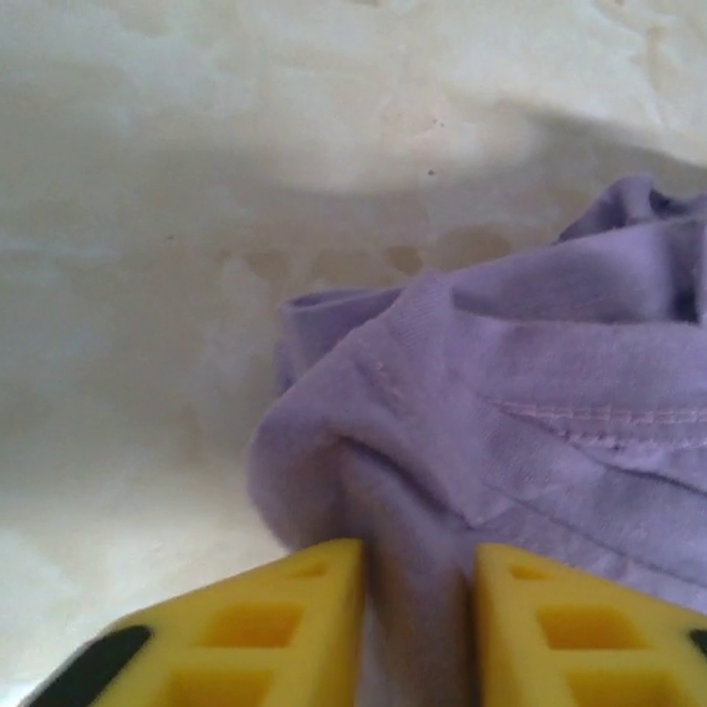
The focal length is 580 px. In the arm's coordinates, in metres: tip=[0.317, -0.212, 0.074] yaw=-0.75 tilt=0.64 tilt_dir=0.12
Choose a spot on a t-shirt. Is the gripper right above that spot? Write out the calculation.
T-shirt: pixel (603, 442)
Going straight down, the gripper lands at: (419, 569)
Offset right in the picture ≈ 0.031 m
Offset up in the picture ≈ 0.019 m
Picture right, in the arm's axes = (cos(yaw), sin(yaw)) = (cos(-0.75), sin(-0.75)) = (0.732, -0.682)
Picture up, in the arm's axes = (-sin(yaw), cos(yaw)) = (0.682, 0.732)
Move = offset right × picture right + offset up × picture up = 0.031 × (0.732, -0.682) + 0.019 × (0.682, 0.732) = (0.036, -0.007) m
Target = tip + move = (0.317, -0.212) + (0.036, -0.007) = (0.353, -0.219) m
Length of the move = √(0.036² + (-0.007)²) = 0.037 m
Lined up (within 0.02 m)? 0.037 ≥ 0.02, so no
